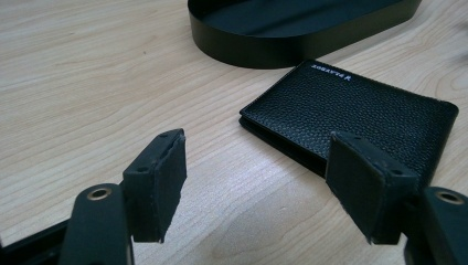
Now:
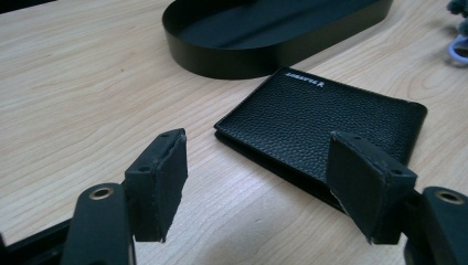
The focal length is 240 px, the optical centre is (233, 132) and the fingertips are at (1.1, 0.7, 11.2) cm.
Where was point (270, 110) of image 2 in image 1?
[297, 100]
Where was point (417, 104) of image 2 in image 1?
[448, 103]
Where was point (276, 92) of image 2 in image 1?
[302, 82]
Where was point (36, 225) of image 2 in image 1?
[62, 197]
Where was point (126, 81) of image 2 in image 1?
[148, 63]
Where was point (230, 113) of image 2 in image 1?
[255, 100]
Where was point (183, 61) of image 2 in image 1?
[207, 47]
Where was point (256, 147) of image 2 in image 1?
[283, 135]
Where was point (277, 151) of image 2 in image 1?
[305, 140]
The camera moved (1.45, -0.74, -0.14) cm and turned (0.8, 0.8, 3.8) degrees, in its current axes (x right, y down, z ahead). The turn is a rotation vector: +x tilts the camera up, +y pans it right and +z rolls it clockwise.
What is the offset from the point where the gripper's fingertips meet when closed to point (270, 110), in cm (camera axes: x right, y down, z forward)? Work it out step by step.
Match in image 1: (297, 100)
Lens distortion: small
Corrected for the turn = (297, 100) rotated by (-0.8, -0.8, -3.8) degrees = (291, 99)
Parallax in x = 291 - 270 = 21 px
Pixels from centre = 291 - 233 = 58 px
Depth = (focal length × move right - pixels from centre × move ahead) / parallax = (240 × 1.45 - 58 × (-0.14)) / 21 = (348 - (-8.12)) / 21 = 356.12 / 21 = 17.0 cm
Right of the camera = (x - centre x) × depth / focal length = (270 - 233) × 17.0 / 240 = 2.6 cm
Down from the camera = (y - centre y) × depth / focal length = (110 - 132) × 17.0 / 240 = -1.6 cm
From the fingertips = (right, down, depth) - fingertips = (2.6, -1.6, 17.0) - (1.1, 0.7, 11.2) = (1.5, -2.3, 5.8) cm
If I closed now, would that point be between the fingertips? no
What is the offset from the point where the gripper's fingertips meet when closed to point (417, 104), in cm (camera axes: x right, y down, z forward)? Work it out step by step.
Match in image 1: (448, 103)
Lens distortion: small
Corrected for the turn = (448, 103) rotated by (-0.8, -0.8, -3.8) degrees = (439, 93)
Parallax in x = 439 - 417 = 22 px
Pixels from centre = 439 - 233 = 206 px
Depth = (focal length × move right - pixels from centre × move ahead) / parallax = (240 × 1.45 - 206 × (-0.14)) / 22 = (348 - (-28.84)) / 22 = 376.84 / 22 = 17.1 cm
Right of the camera ≈ 13.3 cm
Down from the camera ≈ -2.0 cm
From the fingertips = (right, down, depth) - fingertips = (13.3, -2.0, 17.1) - (1.1, 0.7, 11.2) = (12.2, -2.7, 5.9) cm
If I closed now, would that point be between the fingertips? no
